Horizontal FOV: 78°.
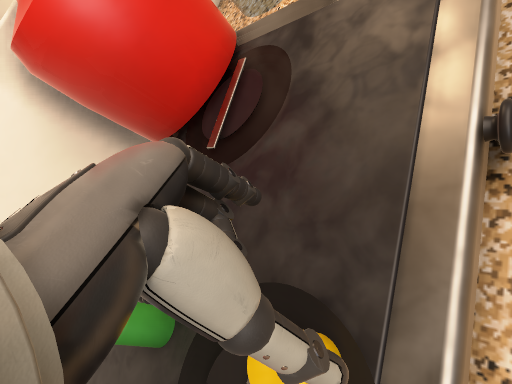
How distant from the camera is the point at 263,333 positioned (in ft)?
0.291

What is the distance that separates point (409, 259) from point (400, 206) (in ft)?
0.122

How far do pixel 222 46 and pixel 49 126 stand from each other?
0.282m

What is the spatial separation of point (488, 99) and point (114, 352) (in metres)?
0.448

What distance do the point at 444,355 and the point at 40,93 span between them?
55.9 cm

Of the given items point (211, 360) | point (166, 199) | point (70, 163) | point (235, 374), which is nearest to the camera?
point (166, 199)

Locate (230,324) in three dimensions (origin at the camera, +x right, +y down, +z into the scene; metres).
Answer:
(-0.007, 0.035, 0.083)

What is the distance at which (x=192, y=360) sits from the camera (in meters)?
0.291

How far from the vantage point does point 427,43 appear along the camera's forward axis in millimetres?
265

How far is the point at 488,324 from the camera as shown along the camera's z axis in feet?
0.647

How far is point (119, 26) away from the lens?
35.9 centimetres

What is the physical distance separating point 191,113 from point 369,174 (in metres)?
0.287

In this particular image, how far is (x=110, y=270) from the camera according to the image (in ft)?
0.198

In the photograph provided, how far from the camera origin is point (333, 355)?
0.115 m

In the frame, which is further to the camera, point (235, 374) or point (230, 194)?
point (235, 374)

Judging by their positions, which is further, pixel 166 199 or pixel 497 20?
pixel 497 20

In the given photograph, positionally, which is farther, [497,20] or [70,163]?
[70,163]

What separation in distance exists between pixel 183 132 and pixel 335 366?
1.417 ft

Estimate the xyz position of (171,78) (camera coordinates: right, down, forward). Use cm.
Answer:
(-10.9, -14.7, 41.1)

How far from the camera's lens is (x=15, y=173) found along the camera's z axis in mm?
443

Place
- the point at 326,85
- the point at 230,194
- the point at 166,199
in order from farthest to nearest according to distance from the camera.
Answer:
the point at 326,85 > the point at 230,194 > the point at 166,199

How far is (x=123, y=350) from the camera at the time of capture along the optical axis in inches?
14.50

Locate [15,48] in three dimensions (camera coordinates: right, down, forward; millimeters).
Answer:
(-289, -172, 382)
